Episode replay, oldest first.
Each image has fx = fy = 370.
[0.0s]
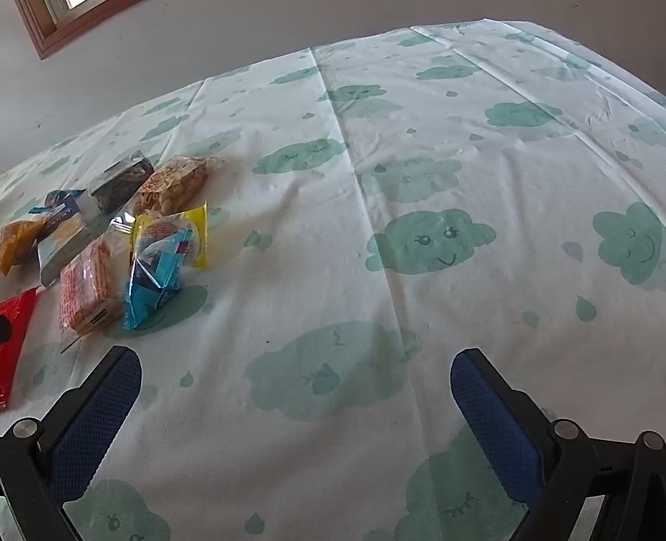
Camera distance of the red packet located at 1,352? 174 millimeters.
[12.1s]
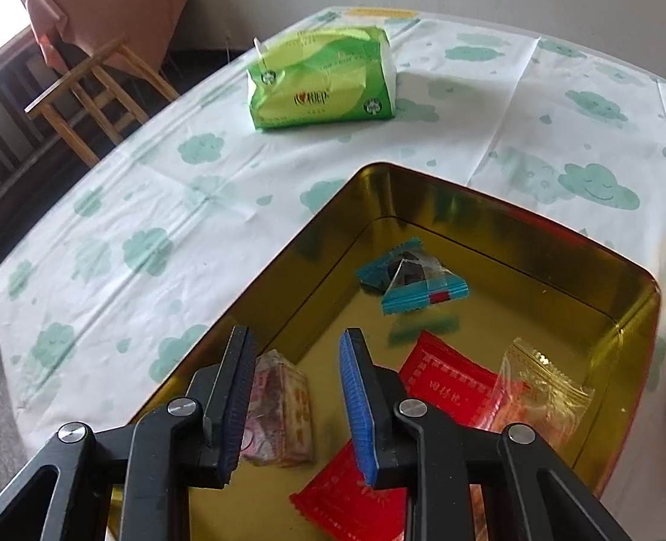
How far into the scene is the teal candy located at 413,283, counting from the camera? 180 millimeters.
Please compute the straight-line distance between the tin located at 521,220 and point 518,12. 1070 millimeters.
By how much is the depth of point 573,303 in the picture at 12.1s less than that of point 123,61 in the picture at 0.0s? 808 millimeters.
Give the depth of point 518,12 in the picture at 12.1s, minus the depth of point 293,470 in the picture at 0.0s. 669 millimeters.
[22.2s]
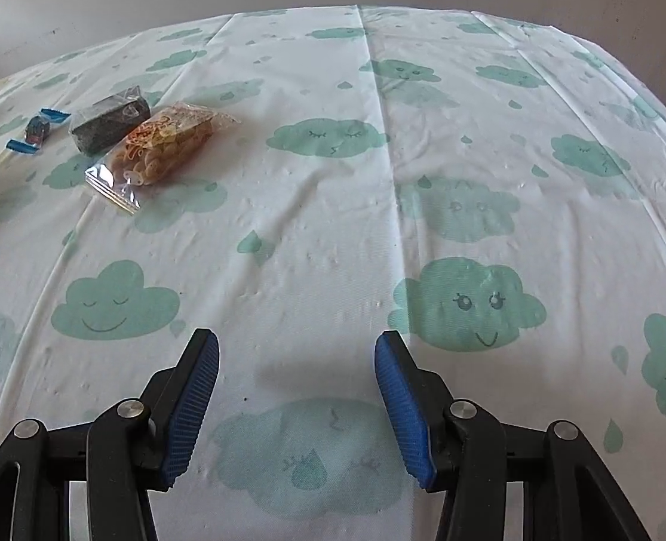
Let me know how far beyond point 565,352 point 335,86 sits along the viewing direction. 129 millimeters.
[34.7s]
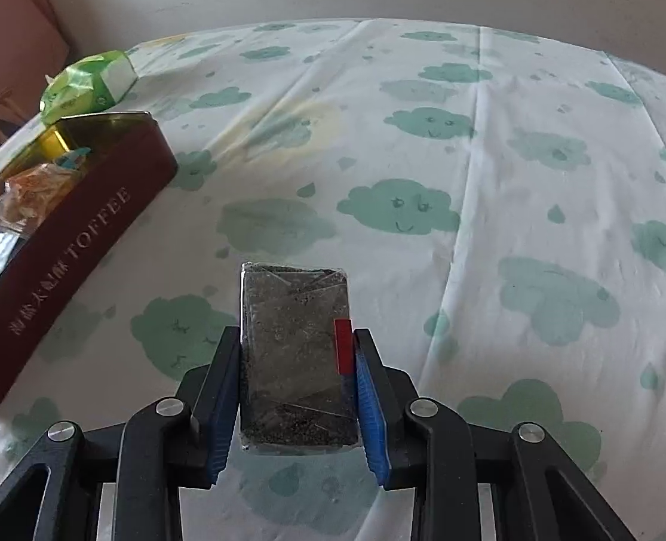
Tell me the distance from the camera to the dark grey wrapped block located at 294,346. 111 millimeters.
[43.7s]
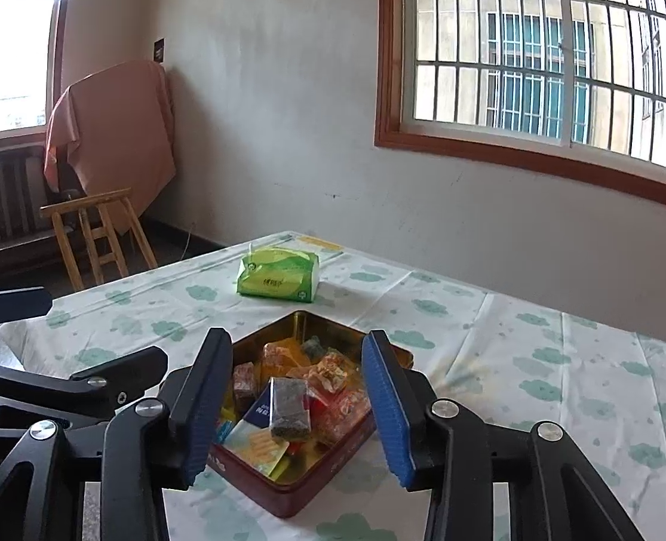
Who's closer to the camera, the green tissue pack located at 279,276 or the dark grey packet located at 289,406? The dark grey packet.
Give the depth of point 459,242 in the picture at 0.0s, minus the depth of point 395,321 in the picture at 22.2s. 40 millimeters.
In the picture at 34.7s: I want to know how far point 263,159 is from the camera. 249 millimeters.
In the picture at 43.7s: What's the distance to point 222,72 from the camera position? 1867 millimeters.
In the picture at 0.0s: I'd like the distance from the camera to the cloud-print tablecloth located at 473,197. 201 millimeters.
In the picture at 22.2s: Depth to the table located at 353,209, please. 177 millimeters.
